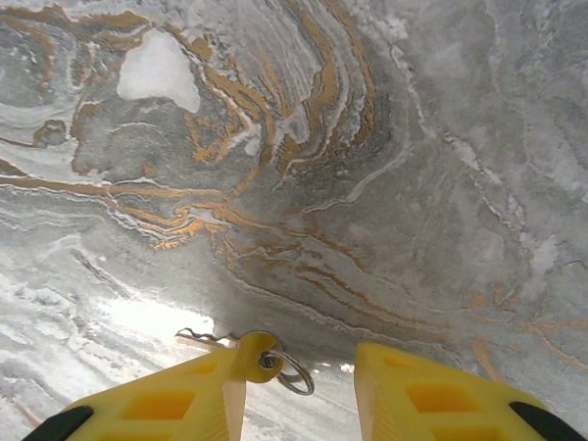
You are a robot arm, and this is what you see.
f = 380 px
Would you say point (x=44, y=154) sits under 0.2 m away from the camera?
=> yes
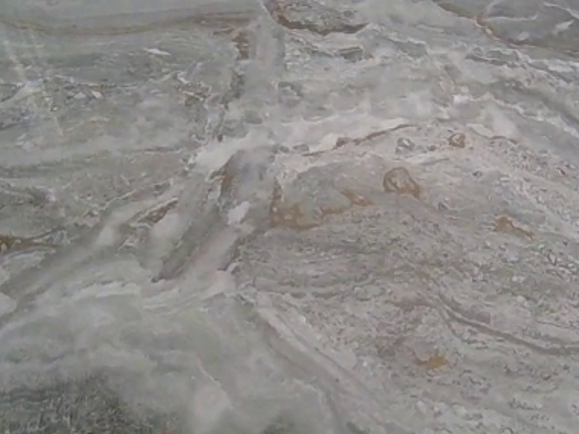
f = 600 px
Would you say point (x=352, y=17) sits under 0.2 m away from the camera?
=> no
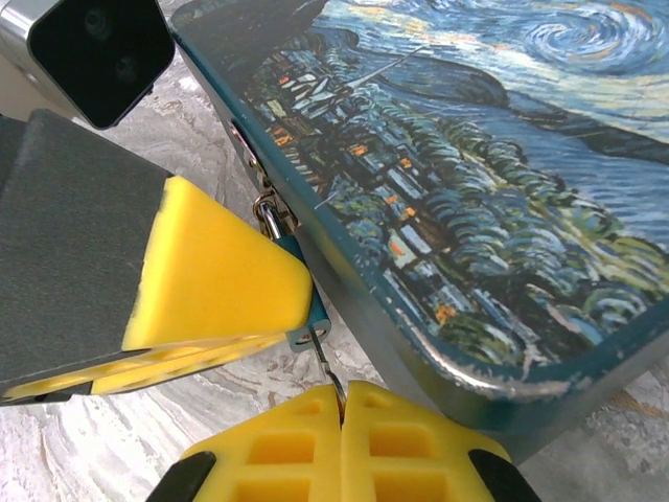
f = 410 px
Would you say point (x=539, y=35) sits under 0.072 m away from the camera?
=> no
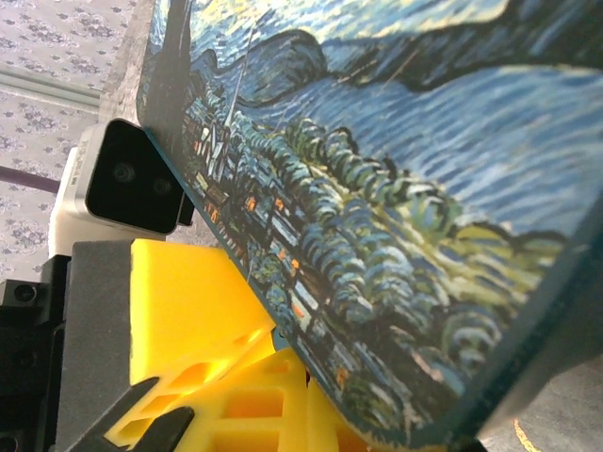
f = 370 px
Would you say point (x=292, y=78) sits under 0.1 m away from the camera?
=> yes
